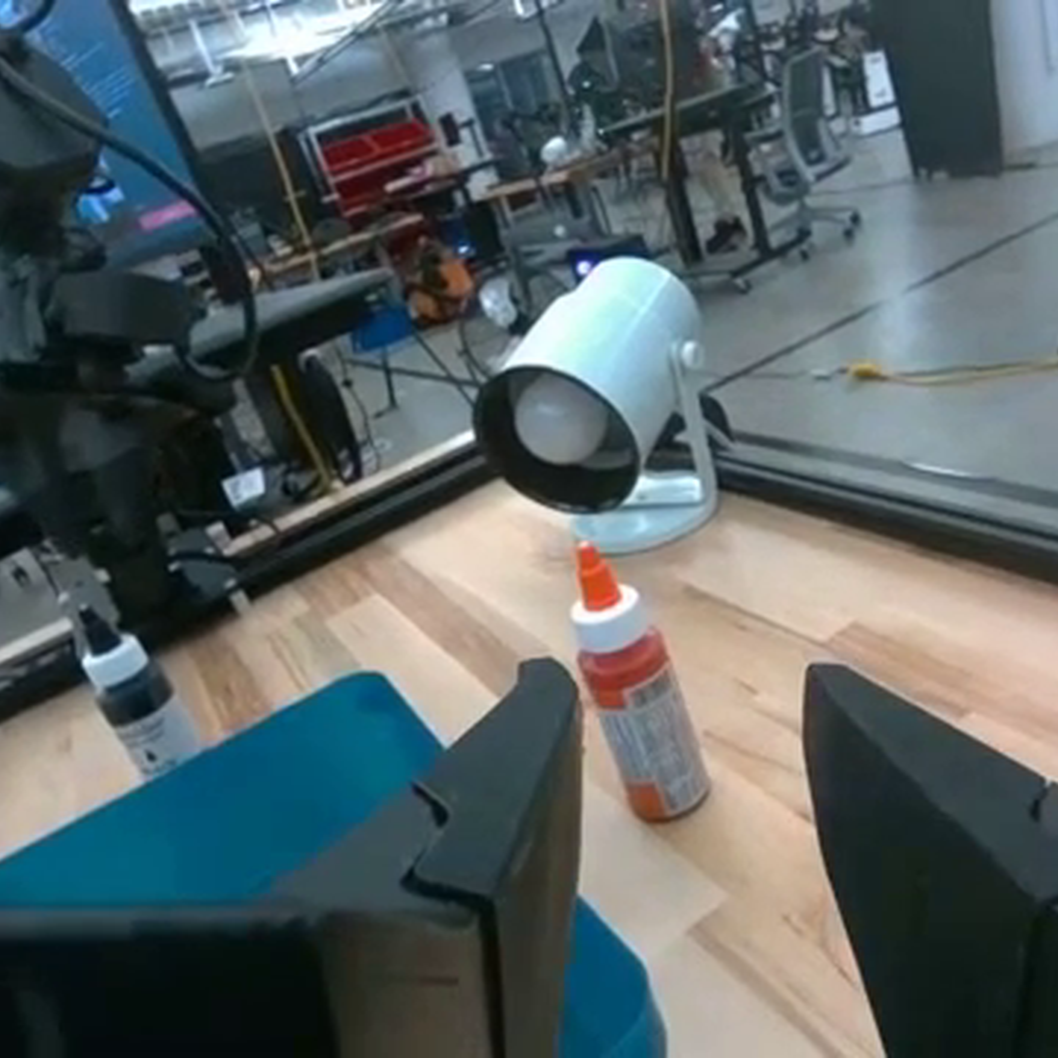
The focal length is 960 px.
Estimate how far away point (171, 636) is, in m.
0.73
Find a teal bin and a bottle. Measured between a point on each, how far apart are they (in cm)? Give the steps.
Teal bin: pixel (198, 839), depth ≈ 42.1 cm
Bottle: pixel (636, 695), depth ≈ 36.5 cm
Offset across the image ≈ 20.6 cm
Depth offset = 42.1 - 36.5 = 5.6 cm
Total distance = √(offset across the image² + depth offset²) = √(20.6² + 5.6²) = 21.3 cm
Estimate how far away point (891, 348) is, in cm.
343.2
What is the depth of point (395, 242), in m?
4.26
